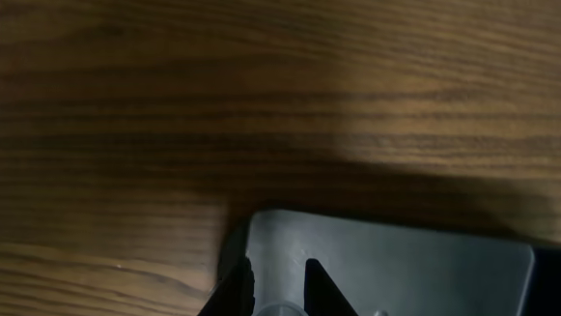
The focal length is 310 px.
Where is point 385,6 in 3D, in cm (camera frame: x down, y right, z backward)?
(-8.1, 5.6, -16.7)

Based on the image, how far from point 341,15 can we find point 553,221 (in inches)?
6.69

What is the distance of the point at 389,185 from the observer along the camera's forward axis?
0.564 ft

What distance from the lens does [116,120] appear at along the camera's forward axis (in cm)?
16.1

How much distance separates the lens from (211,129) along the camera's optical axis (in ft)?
0.539

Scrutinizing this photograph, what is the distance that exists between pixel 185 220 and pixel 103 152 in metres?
0.056

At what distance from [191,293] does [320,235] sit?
0.257 ft

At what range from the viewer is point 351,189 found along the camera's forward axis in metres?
0.171

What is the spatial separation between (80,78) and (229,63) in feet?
0.251

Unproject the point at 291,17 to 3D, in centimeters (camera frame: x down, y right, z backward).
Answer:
(-7.3, 0.5, -16.3)

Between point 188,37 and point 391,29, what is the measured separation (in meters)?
0.107

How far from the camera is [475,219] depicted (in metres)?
0.177

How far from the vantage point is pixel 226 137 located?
0.542ft

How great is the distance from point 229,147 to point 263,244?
5.5 cm

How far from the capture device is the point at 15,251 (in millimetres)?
164

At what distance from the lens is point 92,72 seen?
0.158 m

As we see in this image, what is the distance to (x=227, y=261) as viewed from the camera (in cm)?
17.0

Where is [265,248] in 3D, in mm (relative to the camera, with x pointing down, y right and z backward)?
(49, -8, -168)
